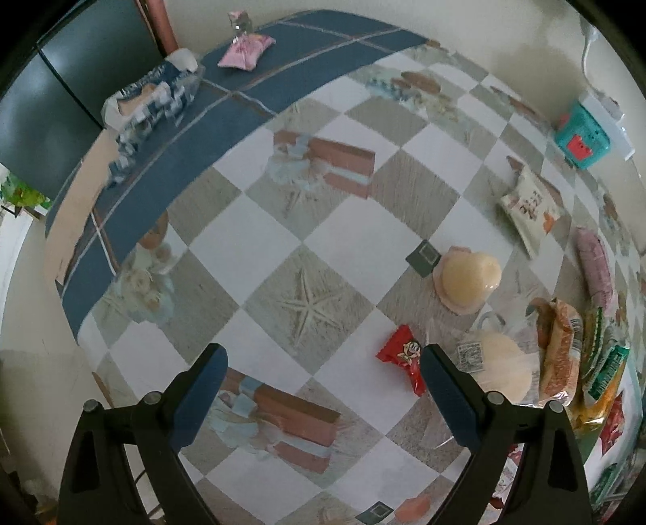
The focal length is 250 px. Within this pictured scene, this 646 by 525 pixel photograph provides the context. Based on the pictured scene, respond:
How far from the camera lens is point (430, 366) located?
95mm

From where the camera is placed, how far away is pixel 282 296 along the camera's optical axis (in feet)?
0.534

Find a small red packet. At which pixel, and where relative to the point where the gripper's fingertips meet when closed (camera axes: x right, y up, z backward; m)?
[404,358], offset (0.049, -0.013, -0.006)

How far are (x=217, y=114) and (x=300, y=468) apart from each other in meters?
0.330

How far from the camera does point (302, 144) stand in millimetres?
192

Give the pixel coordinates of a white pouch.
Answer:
[531,208]

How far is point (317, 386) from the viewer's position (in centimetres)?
14.9

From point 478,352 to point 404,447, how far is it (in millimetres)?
84

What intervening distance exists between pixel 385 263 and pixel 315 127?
14.0 centimetres

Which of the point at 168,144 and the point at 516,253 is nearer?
the point at 516,253

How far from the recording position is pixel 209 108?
21.0 centimetres

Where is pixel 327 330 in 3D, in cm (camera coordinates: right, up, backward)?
(0.4, -3.4, -15.7)

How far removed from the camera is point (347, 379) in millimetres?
150

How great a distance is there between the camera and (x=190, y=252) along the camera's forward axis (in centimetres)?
17.2

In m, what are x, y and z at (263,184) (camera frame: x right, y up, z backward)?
(-0.046, 0.073, -0.183)

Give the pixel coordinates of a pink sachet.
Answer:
(246, 51)

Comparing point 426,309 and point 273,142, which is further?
point 273,142

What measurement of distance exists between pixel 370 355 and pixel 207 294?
120 mm

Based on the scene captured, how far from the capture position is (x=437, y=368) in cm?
9.0

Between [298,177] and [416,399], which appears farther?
[298,177]
